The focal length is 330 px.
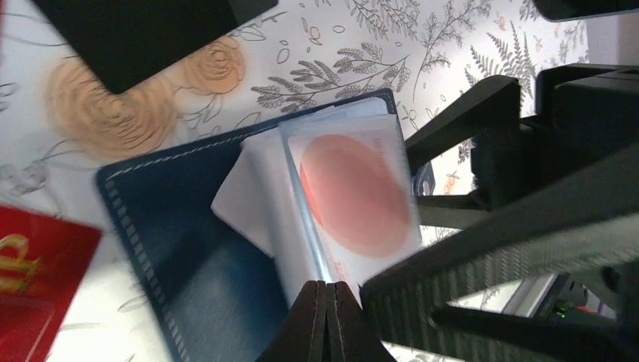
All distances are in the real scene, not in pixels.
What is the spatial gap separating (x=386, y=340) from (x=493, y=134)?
90mm

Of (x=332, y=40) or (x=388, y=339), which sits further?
(x=332, y=40)

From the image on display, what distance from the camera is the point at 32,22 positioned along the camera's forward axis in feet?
0.333

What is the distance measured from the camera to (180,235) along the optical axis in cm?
12.7

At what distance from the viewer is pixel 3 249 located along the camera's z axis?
10.0cm

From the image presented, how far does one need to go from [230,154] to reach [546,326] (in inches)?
4.73

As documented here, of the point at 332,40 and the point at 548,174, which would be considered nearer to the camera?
the point at 548,174

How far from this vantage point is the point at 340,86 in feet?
0.575

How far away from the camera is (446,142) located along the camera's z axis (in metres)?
0.126

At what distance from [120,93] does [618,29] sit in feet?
1.863

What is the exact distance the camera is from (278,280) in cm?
15.2

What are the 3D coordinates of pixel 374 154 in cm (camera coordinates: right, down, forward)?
(1.8, -0.9, 11.1)

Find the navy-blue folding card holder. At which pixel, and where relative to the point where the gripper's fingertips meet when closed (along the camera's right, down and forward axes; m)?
(188, 279), offset (-0.055, 0.005, 0.034)

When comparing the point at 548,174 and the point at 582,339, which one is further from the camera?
the point at 548,174

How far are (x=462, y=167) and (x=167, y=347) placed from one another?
0.220m

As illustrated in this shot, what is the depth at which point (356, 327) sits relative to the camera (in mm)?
64

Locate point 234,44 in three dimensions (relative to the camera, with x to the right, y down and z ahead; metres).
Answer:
(-0.037, -0.058, 0.140)

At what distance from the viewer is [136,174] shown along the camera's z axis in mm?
119
